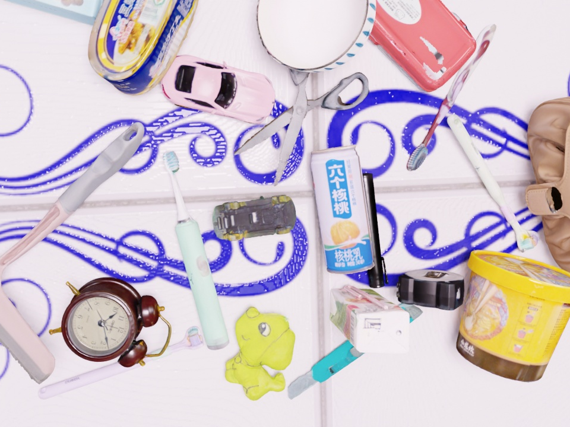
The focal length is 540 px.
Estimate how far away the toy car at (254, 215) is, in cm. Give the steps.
Edge pixels: (212, 224), (296, 212)
Physical size ≈ 9.1 cm
Size in the image = √((296 − 212)² + (224 − 212)²) = 85 px
Depth = focal length × physical size ÷ size in the image = 540 × 9.1 ÷ 85 = 57.8 cm
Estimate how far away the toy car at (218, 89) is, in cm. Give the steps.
Edge pixels: (164, 76), (274, 104)
Physical size ≈ 11.9 cm
Size in the image = √((274 − 164)² + (104 − 76)²) = 114 px
Depth = focal length × physical size ÷ size in the image = 540 × 11.9 ÷ 114 = 56.4 cm
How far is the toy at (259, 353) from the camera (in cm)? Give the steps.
Edge pixels: (273, 312), (251, 400)
Physical size ≈ 10.1 cm
Size in the image = √((273 − 251)² + (400 − 312)²) = 91 px
Depth = focal length × physical size ÷ size in the image = 540 × 10.1 ÷ 91 = 59.9 cm
